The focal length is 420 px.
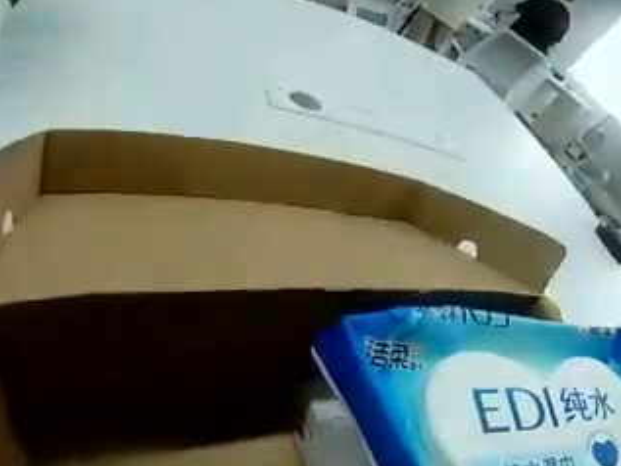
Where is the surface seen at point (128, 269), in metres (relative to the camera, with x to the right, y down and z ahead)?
(-0.067, 0.009, 0.141)

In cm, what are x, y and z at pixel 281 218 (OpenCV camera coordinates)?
(-1.9, -0.9, 25.9)

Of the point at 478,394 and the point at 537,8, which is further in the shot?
the point at 537,8

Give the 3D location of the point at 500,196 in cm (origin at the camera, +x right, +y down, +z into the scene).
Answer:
(26.2, -6.0, 53.9)

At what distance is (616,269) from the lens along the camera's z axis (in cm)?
60.3

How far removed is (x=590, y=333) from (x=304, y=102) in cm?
40.4

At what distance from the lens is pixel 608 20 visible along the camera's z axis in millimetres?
3805

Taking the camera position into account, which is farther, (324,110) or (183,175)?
(324,110)

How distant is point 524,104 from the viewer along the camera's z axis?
410.5 centimetres

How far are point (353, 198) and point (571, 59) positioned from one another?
547.2 cm

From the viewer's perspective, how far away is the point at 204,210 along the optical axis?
24.5 centimetres

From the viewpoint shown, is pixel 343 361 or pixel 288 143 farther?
pixel 288 143

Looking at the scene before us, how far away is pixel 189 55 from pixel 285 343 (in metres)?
0.419

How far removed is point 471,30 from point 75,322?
148.48 inches

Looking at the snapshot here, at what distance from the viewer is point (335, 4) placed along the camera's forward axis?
2.332m

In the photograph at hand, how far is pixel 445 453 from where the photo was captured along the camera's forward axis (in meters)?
0.103

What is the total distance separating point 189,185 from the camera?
0.888 ft

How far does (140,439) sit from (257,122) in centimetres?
31.3

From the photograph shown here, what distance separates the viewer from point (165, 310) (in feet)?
0.453

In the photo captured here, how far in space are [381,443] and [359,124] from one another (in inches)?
17.15

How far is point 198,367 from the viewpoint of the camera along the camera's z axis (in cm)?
16.3

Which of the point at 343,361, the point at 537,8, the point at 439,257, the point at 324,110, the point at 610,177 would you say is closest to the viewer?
the point at 343,361

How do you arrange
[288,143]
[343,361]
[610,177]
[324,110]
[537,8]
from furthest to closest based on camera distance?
[537,8], [610,177], [324,110], [288,143], [343,361]
